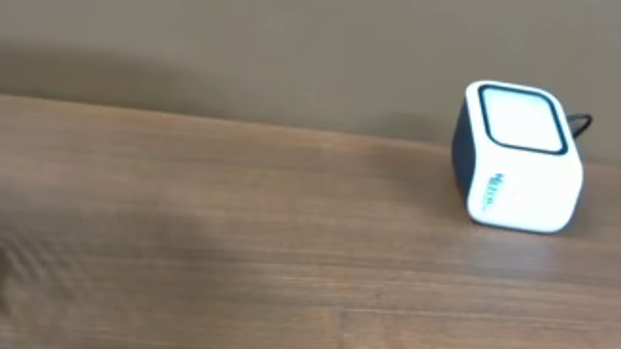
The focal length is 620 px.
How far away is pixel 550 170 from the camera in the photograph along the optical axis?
1.639 feet

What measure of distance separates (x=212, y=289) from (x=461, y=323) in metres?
0.16

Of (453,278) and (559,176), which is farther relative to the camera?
(559,176)

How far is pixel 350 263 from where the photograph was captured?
43.8 centimetres

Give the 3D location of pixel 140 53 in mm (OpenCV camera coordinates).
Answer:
(-168, -119, 600)

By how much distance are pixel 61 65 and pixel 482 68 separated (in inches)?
16.69

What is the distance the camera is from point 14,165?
0.48 meters

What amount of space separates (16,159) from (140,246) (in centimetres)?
15.6

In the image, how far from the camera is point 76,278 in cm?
37.5

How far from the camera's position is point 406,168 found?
1.938ft

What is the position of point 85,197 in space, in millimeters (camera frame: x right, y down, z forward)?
(-171, 17, 458)

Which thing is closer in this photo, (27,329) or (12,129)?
(27,329)

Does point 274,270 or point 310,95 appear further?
point 310,95

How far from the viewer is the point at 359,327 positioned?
380mm

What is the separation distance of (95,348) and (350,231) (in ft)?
0.71

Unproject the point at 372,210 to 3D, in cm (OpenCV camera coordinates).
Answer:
(5.1, 3.0, 51.1)

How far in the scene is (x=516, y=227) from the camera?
0.52 meters

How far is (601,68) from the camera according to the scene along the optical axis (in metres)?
0.64

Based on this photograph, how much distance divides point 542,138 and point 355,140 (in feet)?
0.60

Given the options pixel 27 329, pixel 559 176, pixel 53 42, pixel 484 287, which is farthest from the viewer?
pixel 53 42

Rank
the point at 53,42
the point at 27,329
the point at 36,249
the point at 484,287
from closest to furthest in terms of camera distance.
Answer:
the point at 27,329, the point at 36,249, the point at 484,287, the point at 53,42

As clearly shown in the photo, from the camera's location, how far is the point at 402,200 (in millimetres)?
532

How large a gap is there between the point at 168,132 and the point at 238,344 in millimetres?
281
